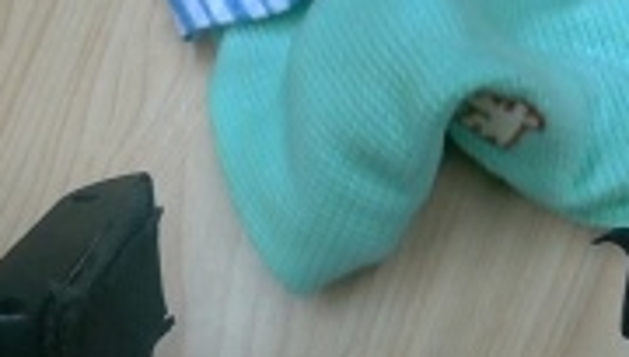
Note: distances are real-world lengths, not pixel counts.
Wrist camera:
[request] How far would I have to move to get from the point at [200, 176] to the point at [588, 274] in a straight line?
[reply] 4.5 inches.
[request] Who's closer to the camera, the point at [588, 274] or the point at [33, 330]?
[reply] The point at [33, 330].
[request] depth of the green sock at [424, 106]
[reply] 6.7 inches.
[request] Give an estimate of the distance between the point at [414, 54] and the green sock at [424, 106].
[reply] 0.5 inches.
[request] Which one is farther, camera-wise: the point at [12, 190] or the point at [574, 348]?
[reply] The point at [12, 190].
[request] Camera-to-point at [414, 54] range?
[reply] 6.8 inches.
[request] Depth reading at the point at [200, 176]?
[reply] 9.0 inches.
